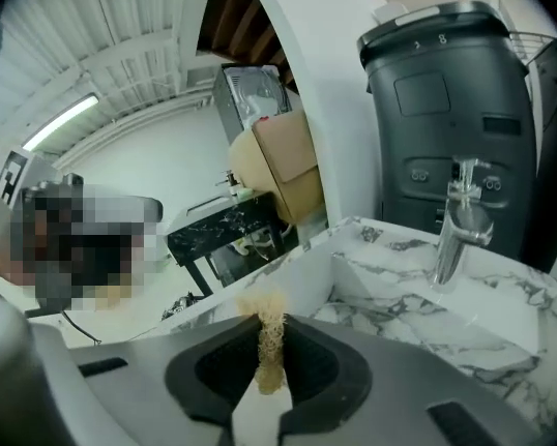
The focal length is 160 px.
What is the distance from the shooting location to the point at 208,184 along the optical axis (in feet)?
9.64

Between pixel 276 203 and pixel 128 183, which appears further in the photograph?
pixel 128 183

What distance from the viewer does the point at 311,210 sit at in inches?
30.00

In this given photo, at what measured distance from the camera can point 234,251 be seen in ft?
4.57

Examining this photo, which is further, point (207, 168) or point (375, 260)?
point (207, 168)

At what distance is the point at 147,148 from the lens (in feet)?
7.43

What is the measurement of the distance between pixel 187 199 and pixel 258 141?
2793 mm

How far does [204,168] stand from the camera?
2843mm

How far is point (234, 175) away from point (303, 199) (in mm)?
585

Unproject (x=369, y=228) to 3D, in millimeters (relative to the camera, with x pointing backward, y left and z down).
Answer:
(-298, -185, 8)

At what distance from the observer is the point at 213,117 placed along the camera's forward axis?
2721mm

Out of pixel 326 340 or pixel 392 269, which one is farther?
pixel 392 269

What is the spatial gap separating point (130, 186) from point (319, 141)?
10.912 ft

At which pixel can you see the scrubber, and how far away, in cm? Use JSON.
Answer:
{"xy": [269, 324], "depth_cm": 8.9}

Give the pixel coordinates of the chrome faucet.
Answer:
(455, 229)

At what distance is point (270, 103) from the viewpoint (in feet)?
4.20

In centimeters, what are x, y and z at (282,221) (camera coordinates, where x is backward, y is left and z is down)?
(-79.6, -1.9, -0.5)

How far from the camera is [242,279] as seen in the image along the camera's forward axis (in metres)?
0.24

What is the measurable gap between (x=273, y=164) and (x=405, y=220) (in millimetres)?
540
